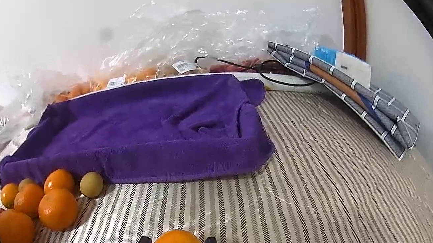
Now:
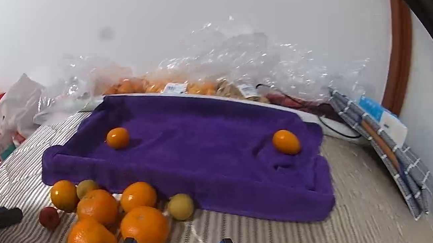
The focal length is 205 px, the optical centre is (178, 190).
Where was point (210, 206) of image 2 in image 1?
[120, 179]
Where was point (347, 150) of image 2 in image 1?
[301, 100]
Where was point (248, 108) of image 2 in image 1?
[178, 81]
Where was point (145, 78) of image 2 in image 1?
[91, 79]
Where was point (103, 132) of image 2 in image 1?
[49, 136]
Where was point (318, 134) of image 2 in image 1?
[258, 88]
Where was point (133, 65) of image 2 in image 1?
[81, 70]
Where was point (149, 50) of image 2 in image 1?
[92, 53]
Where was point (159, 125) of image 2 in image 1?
[96, 118]
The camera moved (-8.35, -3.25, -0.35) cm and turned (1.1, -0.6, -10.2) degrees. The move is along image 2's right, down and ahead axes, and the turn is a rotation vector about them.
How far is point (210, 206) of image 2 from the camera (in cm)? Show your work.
Match in image 1: (120, 179)
Lens distortion: small
With the camera's turn undone = (120, 179) rotated by (-1.1, 0.6, 10.2) degrees = (125, 173)
Parallax in x = 125 - 210 = -85 px
Pixels from centre = 125 - 178 = -53 px
Depth = (focal length * move right - pixels from centre * move ahead) / parallax = (205 * (-8.35) - (-53) * (-0.35)) / (-85) = (-1711.75 - 18.55) / (-85) = -1730.3 / (-85) = 20.4 cm
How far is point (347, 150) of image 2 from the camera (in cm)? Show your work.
Match in image 1: (301, 100)
Lens distortion: too large to triangulate
Depth ≈ 28.3 cm
